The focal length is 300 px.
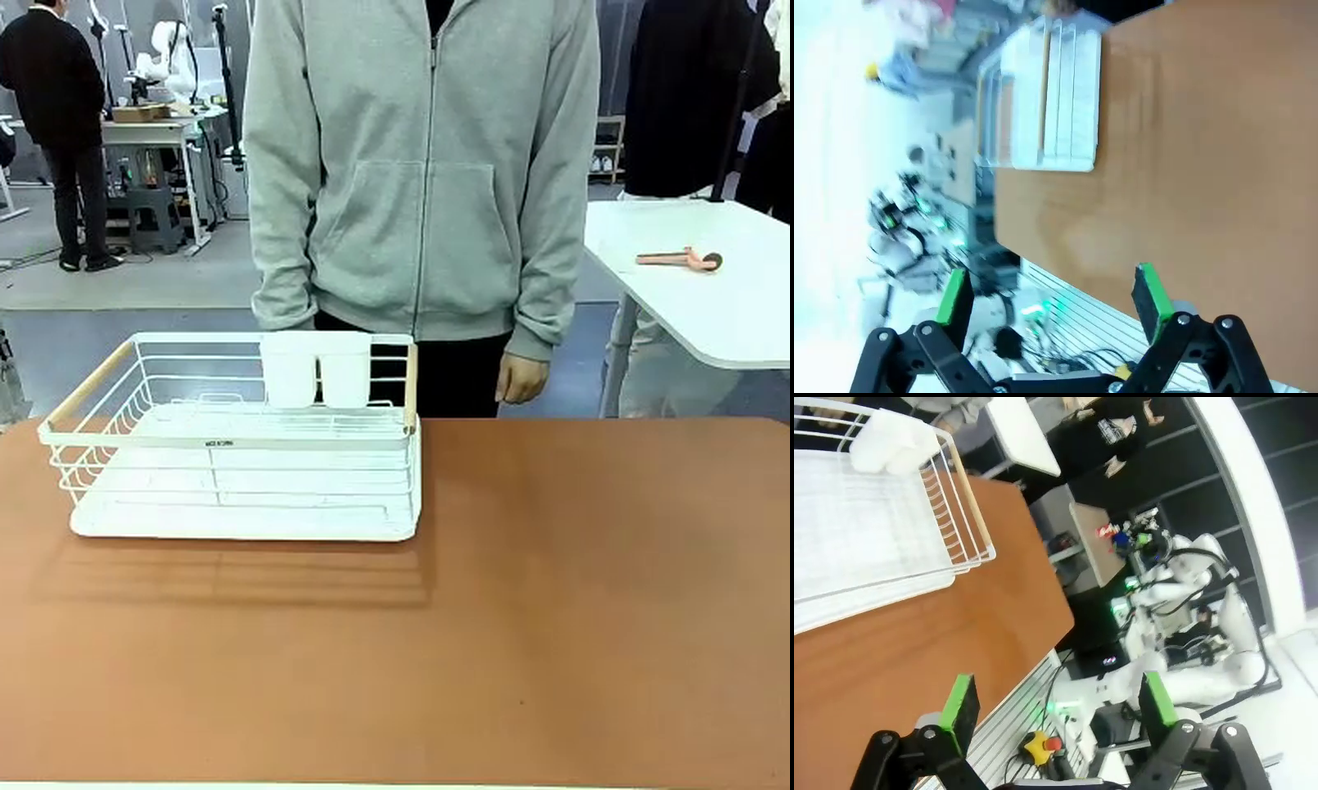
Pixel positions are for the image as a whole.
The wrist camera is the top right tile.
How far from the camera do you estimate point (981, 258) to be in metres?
2.085

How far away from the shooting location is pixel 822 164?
12.426 ft

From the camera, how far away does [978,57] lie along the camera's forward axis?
168.46 inches

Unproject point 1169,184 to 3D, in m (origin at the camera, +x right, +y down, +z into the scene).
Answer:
(0.189, -0.029, 0.474)

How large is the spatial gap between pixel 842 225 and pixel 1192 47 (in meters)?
5.320

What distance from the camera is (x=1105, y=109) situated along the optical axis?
59.7 centimetres

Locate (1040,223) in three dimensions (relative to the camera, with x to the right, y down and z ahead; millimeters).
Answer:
(-48, 62, 853)

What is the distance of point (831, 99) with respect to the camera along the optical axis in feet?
12.212

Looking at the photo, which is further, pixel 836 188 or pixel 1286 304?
pixel 836 188

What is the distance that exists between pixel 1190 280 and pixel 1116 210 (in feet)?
0.679

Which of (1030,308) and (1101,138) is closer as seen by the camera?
(1101,138)

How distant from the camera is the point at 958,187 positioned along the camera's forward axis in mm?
2245

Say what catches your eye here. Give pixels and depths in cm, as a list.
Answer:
- table (1204, 164): 41.5 cm
- rack (1044, 98): 55.6 cm

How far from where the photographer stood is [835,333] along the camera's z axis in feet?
11.381

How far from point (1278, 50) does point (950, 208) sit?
96.19 inches

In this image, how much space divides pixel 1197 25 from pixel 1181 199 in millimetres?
297

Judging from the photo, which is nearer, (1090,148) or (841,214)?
(1090,148)

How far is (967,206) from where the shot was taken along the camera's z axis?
2.002 meters
